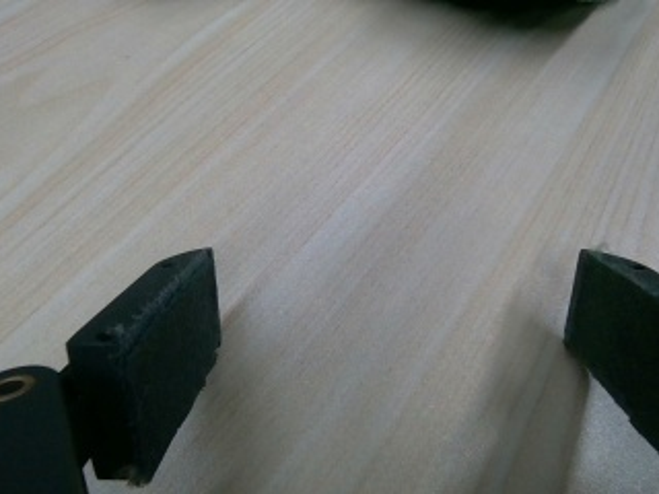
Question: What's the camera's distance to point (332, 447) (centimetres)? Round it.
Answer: roughly 9 cm

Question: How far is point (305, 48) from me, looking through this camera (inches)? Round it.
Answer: roughly 6 in

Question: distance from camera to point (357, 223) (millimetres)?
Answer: roughly 119 mm

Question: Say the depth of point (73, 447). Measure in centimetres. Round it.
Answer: roughly 5 cm

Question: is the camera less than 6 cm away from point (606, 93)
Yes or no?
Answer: no

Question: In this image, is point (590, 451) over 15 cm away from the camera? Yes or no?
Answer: no

